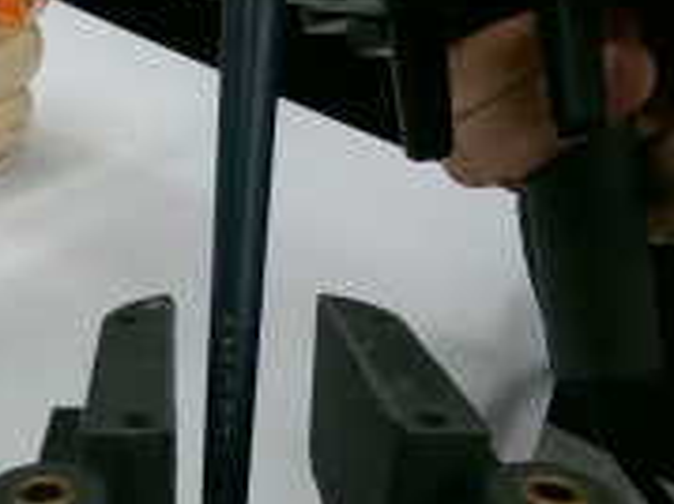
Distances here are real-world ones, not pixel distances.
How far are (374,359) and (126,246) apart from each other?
0.931ft

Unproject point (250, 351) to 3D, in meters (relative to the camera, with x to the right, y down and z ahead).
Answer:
(-0.011, 0.012, 0.099)

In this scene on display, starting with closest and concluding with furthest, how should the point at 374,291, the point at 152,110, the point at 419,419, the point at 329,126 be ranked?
the point at 419,419, the point at 374,291, the point at 152,110, the point at 329,126

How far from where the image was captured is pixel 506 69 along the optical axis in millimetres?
190

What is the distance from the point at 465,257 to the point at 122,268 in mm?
200

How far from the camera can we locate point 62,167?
398 mm

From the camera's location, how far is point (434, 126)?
0.564 feet

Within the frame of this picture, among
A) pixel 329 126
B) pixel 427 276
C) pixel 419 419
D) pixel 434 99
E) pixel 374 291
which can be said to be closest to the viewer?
pixel 419 419

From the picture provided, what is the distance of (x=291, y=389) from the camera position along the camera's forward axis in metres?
0.312

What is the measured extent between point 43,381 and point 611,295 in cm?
17.7

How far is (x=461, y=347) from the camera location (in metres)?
0.382

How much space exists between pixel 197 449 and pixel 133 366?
18.8cm

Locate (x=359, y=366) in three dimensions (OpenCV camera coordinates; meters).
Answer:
(0.002, 0.012, 0.089)

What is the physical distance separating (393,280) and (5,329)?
0.650 ft

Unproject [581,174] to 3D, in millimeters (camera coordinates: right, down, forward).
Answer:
(52, -16, 194)

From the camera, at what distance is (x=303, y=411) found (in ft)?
0.995

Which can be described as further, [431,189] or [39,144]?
[431,189]

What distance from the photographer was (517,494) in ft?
0.235

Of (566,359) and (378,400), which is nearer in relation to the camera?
(378,400)

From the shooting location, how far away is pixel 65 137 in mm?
426

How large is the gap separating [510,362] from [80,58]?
13.34 inches

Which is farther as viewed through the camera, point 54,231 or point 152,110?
point 152,110

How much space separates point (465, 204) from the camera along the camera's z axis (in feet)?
1.719
